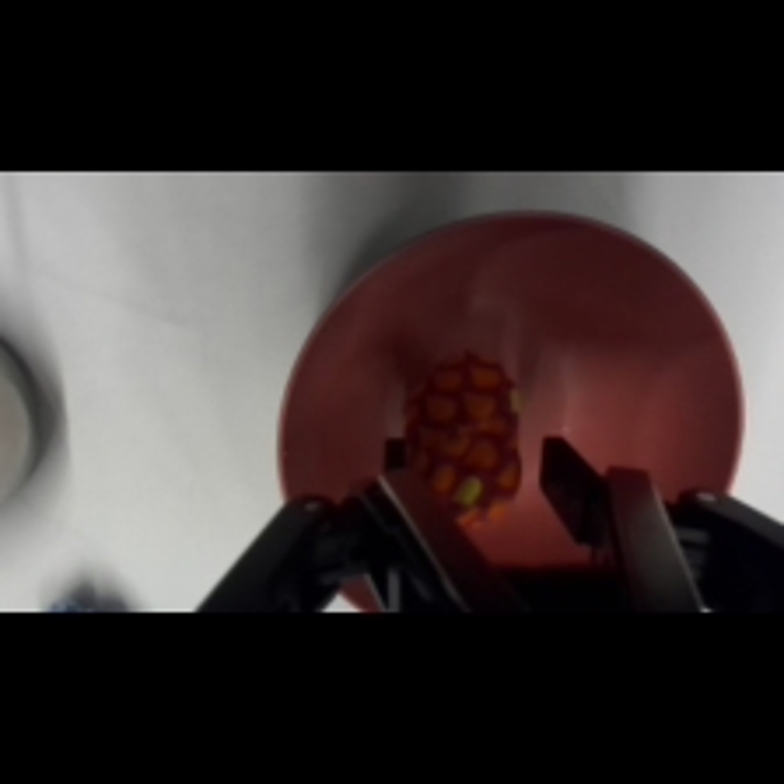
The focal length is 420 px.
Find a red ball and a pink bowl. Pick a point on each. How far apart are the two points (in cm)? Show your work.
Red ball: pixel (467, 439), depth ≈ 12.8 cm
Pink bowl: pixel (666, 351), depth ≈ 17.6 cm
Gap across the image ≈ 9.7 cm
Depth gap = 17.6 − 12.8 = 4.8 cm
Distance = √(gap across the image² + depth gap²) = √(9.7² + 4.8²) = 10.8 cm
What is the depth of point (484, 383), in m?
0.14
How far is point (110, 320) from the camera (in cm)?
20.0
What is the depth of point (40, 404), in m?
0.21
